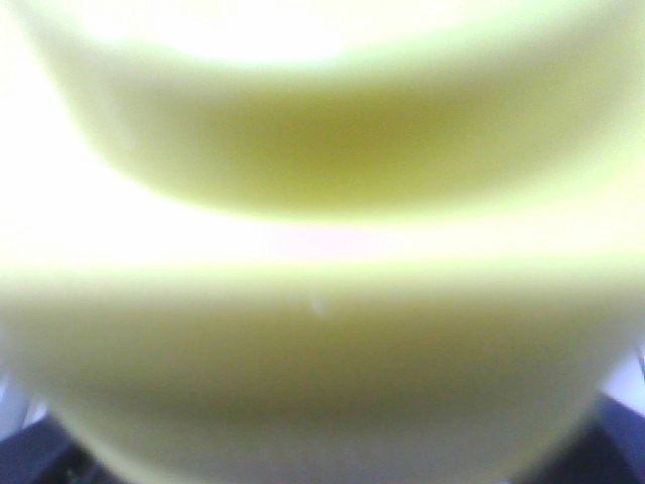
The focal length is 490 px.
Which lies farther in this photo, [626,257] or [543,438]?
[626,257]

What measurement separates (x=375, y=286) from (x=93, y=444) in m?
0.126

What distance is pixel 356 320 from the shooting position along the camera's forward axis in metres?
0.180

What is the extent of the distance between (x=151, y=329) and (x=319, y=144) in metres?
0.099

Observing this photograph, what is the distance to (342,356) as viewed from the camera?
0.565 feet

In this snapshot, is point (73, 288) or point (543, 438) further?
point (73, 288)

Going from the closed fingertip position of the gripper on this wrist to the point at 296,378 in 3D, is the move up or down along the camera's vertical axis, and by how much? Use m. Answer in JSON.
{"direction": "down", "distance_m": 0.018}

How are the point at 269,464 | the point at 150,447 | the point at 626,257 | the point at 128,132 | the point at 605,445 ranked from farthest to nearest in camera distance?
the point at 128,132 → the point at 626,257 → the point at 269,464 → the point at 150,447 → the point at 605,445

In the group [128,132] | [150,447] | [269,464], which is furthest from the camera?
[128,132]

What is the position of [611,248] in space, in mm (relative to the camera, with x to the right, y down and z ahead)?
(106, 7, 182)

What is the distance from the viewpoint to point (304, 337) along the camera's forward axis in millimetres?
176

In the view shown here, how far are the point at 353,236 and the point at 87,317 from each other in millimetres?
103

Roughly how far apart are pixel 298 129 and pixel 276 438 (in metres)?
0.121

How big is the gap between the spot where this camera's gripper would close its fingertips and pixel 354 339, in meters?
0.060

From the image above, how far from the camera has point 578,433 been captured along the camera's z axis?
73 mm

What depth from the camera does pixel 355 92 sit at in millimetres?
209

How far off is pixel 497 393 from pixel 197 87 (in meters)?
0.178

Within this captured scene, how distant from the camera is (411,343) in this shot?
17.4cm

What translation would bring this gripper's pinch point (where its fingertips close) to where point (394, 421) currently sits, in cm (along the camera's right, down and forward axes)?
(2.1, 3.0, 4.4)

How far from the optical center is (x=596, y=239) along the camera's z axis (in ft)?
0.608

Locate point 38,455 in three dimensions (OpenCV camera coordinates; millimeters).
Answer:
(-39, 31, 69)

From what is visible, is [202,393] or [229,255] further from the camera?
[229,255]

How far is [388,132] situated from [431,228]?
45 mm

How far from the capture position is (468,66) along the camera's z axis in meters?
0.209

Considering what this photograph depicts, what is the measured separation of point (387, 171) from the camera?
0.677ft

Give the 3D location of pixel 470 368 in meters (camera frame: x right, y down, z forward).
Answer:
(0.050, 0.046, 0.167)

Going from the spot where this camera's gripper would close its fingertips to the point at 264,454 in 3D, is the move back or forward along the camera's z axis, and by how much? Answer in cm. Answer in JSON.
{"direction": "forward", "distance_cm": 3.9}
